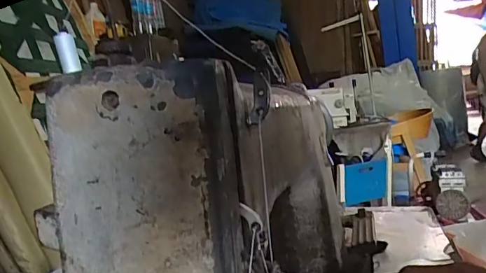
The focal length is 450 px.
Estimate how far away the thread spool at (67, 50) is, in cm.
67.5
